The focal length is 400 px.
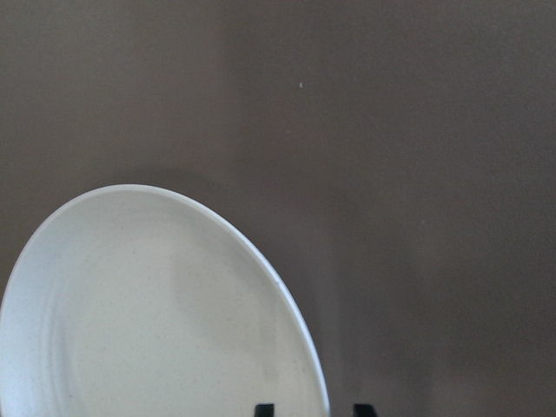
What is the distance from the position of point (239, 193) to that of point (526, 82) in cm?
12.9

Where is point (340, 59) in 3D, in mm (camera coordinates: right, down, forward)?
(28, -66, 179)

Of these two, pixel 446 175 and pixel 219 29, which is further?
pixel 219 29

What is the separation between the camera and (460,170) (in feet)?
0.528

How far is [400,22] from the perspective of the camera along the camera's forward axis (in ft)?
0.555

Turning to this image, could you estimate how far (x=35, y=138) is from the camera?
0.834 ft

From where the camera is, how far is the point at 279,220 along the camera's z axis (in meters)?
0.190

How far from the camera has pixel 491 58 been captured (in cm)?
15.6

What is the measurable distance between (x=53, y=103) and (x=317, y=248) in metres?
0.189

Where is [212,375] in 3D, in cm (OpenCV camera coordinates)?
(-3.3, 8.3, 19.7)

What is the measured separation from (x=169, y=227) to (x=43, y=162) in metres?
0.112

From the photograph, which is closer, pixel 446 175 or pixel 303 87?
pixel 446 175

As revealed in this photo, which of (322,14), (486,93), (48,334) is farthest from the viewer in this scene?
(48,334)

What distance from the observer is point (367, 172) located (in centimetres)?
17.5

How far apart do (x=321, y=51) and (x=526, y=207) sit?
107 millimetres

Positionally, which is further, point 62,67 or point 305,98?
point 62,67

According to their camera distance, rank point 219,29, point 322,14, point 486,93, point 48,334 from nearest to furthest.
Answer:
point 486,93 < point 322,14 < point 219,29 < point 48,334

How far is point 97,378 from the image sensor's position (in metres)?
0.227

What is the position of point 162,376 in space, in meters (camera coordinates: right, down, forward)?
(-0.061, 0.088, 0.210)

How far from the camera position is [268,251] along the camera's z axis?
0.193 metres

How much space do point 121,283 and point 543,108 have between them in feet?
0.698

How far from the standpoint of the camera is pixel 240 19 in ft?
0.649
